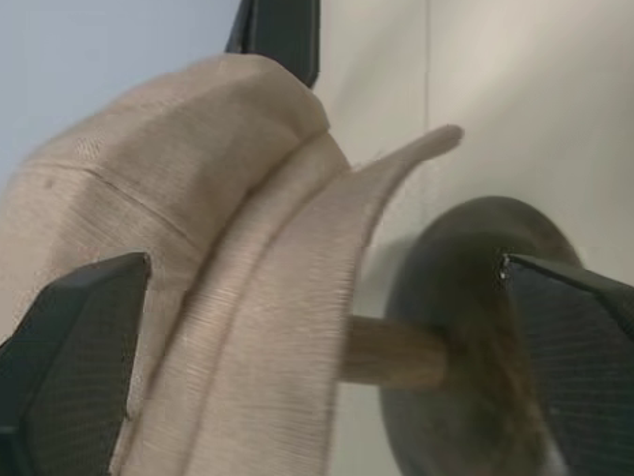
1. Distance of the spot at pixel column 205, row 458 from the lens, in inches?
6
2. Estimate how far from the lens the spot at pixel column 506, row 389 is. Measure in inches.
8
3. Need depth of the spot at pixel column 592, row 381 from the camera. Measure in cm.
8
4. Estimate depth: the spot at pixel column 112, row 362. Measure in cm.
8
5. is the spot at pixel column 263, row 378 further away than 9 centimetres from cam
Yes.
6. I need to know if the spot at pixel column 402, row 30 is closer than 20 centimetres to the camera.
No.
